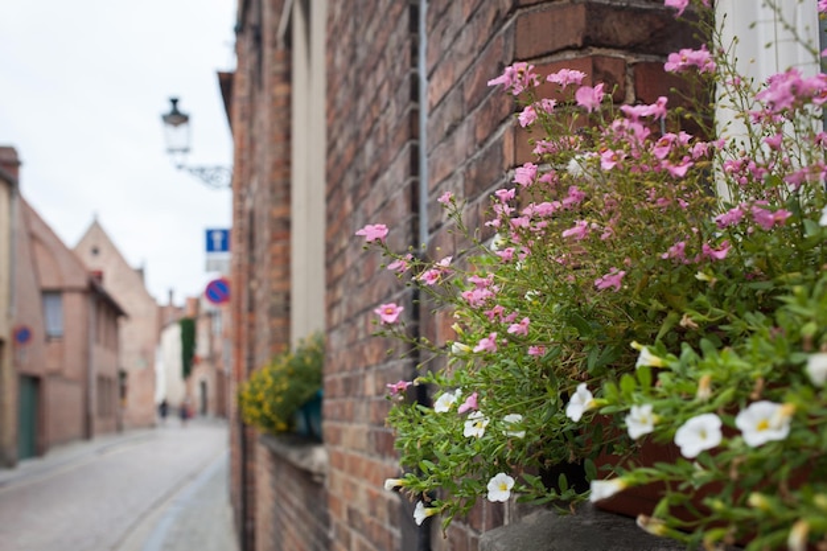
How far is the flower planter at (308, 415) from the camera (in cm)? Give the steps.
Edges: (318, 390), (318, 441)
Physical size ~ 27.2 cm
Size in pixels = 441 - 390 = 51 px
Focal length ~ 960 px
Distance from the camera = focal length * physical size / size in pixels = 960 * 27.2 / 51 = 512.0 cm
